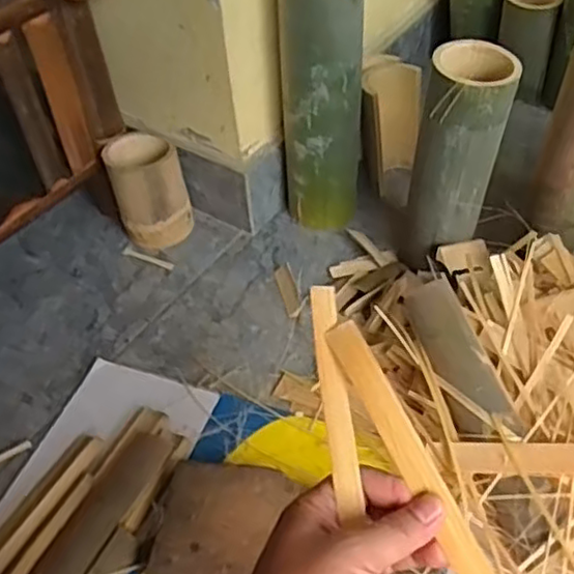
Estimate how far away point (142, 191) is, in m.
0.816
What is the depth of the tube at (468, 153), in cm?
73.7
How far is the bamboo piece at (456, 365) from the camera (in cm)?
66.4
